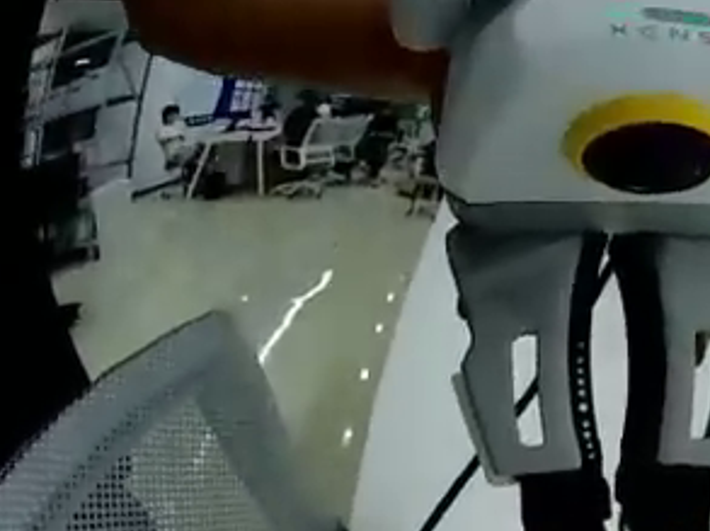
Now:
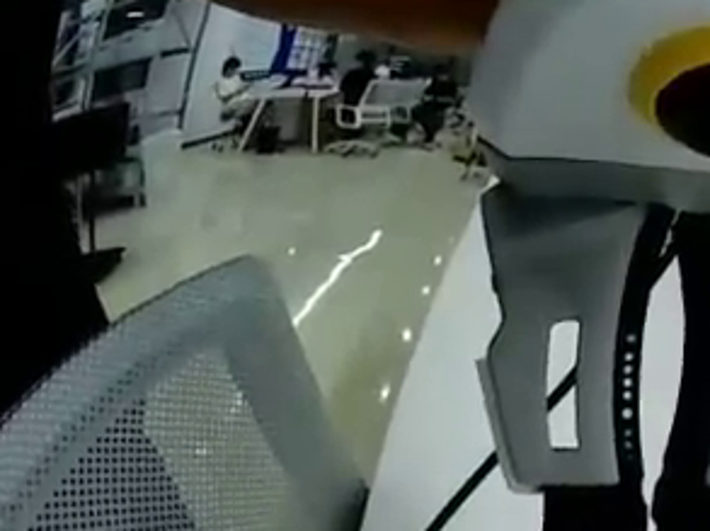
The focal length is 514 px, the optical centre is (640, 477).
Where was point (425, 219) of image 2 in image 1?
[375, 257]
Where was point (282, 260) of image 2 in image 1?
[242, 309]
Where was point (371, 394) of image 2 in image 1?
[336, 436]
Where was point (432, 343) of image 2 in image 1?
[395, 377]
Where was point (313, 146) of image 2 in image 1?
[260, 189]
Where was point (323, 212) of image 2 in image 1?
[273, 256]
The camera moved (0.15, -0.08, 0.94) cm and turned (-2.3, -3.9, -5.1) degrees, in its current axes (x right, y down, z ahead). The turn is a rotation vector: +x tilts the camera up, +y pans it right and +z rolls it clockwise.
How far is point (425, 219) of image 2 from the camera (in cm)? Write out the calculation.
Same point in image 1: (375, 257)
Lens distortion: too large to triangulate
Depth ~ 299.1 cm
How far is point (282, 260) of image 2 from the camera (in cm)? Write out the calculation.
Same point in image 1: (242, 309)
Lens distortion: too large to triangulate
Depth ~ 207.4 cm
